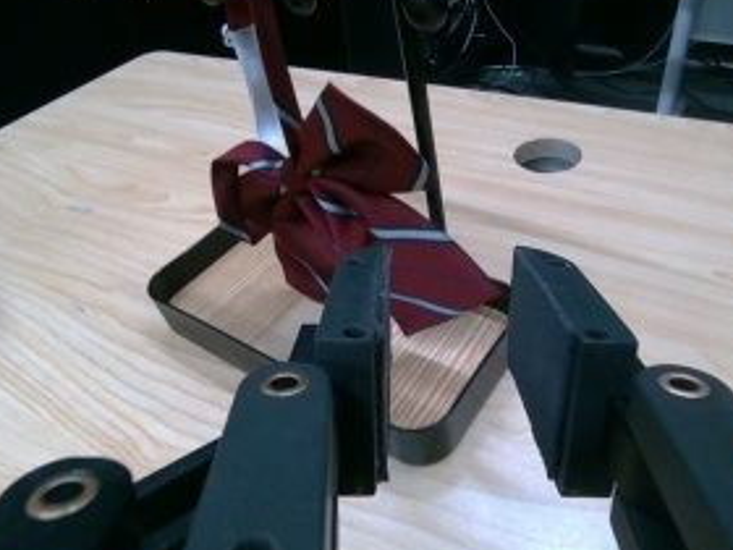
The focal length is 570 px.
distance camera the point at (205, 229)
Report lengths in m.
0.420 metres.
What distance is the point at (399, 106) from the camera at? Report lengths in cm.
51.3 centimetres.
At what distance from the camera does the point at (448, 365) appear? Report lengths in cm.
27.9 centimetres.
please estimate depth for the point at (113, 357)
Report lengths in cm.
33.9 centimetres.
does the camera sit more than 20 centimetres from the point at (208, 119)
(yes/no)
Yes.
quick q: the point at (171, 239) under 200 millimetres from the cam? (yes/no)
No.
